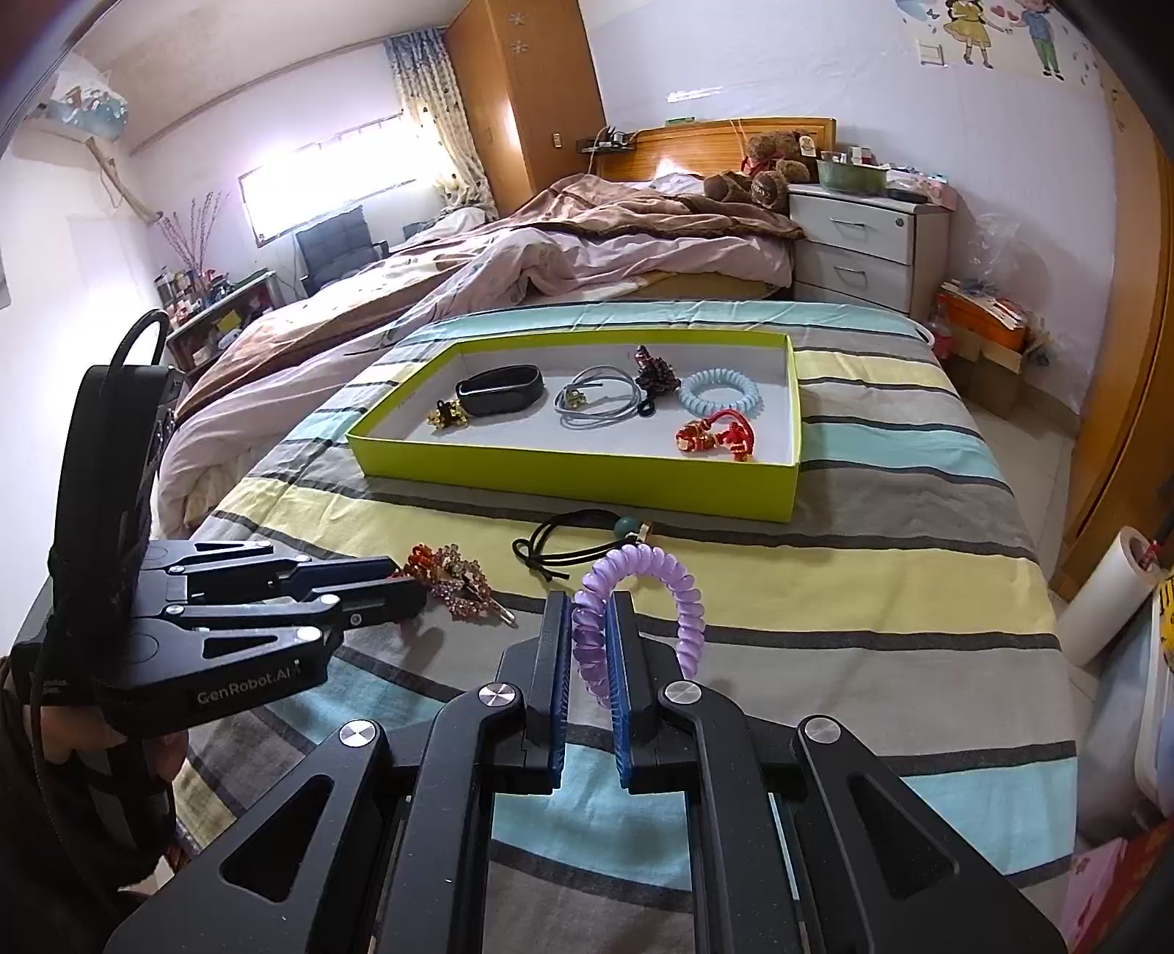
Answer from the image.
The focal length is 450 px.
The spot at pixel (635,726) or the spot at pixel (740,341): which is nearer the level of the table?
spot at pixel (740,341)
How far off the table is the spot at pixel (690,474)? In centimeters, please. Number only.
2.5
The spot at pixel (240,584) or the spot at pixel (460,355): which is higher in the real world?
spot at pixel (240,584)
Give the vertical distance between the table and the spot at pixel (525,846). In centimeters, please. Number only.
0.0
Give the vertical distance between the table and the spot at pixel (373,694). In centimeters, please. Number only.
0.0
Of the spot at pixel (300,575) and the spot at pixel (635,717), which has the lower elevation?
spot at pixel (300,575)
